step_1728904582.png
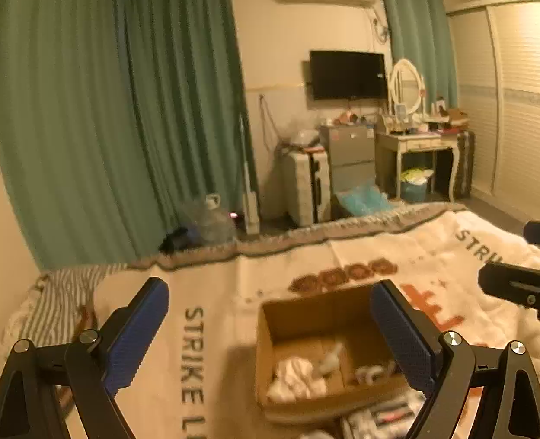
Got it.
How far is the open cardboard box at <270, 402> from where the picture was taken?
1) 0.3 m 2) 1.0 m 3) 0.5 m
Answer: 1
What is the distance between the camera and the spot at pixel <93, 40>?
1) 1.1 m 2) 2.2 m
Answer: 1
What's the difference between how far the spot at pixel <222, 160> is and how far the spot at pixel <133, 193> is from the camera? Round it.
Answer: 0.5 m.
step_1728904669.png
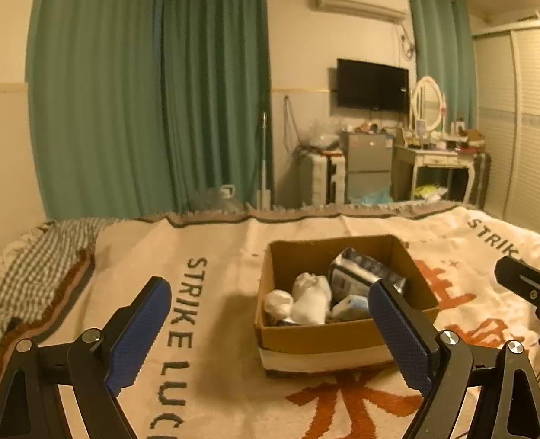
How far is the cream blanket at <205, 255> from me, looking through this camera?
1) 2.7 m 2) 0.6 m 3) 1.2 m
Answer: 2
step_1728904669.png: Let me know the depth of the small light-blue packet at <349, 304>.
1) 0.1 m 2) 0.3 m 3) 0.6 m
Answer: 2
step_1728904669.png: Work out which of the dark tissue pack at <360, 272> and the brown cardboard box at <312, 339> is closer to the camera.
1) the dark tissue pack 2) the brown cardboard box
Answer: 2
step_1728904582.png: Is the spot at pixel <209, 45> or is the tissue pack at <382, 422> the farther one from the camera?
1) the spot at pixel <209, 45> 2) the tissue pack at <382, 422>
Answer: 1
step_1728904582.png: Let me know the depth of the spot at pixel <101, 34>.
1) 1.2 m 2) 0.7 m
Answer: 1
